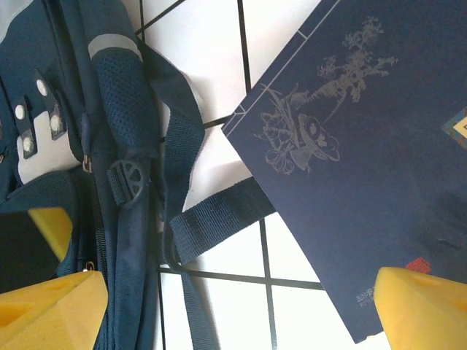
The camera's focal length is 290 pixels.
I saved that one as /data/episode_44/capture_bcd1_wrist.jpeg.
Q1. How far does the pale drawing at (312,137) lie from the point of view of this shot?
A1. The pale drawing at (312,137) sits about 140 millimeters away.

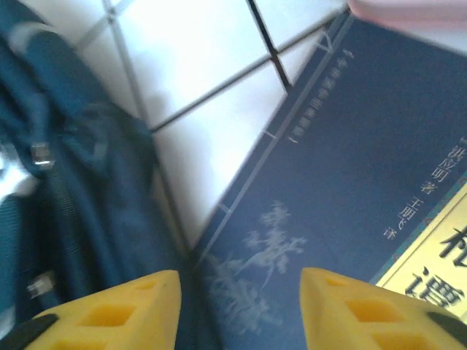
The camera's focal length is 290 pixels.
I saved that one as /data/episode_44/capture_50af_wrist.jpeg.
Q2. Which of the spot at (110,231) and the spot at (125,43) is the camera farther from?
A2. My answer is the spot at (125,43).

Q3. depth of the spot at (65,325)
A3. It's about 60 millimeters away.

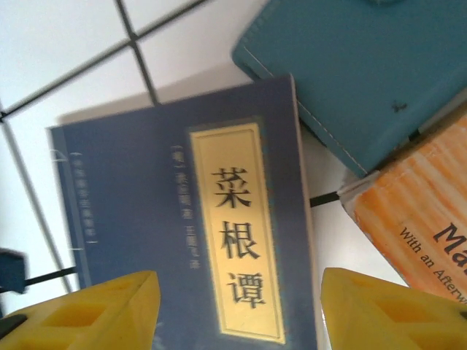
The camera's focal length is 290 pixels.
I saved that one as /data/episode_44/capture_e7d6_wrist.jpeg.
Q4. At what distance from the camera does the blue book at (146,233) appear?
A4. Estimated at 139 millimeters.

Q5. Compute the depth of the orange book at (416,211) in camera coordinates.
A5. It's about 95 millimeters away.

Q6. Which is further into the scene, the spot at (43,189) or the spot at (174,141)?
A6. The spot at (43,189), I'd say.

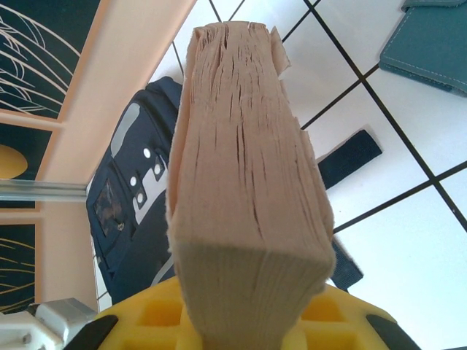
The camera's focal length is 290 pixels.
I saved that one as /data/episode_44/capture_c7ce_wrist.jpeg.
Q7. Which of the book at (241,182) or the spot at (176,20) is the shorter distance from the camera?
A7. The book at (241,182) is the nearer one.

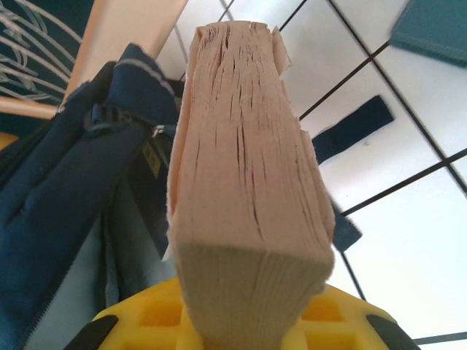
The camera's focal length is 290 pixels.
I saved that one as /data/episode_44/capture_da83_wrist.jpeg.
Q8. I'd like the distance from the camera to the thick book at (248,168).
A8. Depth: 58 millimeters.

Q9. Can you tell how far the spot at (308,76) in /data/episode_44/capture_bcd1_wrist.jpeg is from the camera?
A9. It's roughly 142 millimeters from the lens.

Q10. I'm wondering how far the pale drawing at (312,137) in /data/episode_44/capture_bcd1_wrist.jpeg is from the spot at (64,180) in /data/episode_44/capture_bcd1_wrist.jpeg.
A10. That's roughly 201 millimeters.

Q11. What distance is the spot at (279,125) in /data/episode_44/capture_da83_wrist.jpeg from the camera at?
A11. The depth is 66 millimeters.

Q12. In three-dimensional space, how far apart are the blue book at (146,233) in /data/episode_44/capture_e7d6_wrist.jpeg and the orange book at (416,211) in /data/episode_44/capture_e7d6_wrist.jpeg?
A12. That's roughly 113 millimeters.

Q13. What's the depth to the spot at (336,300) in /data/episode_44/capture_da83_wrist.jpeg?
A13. Estimated at 68 millimeters.

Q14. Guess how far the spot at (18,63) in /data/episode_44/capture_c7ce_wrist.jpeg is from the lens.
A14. Roughly 483 millimeters from the viewpoint.

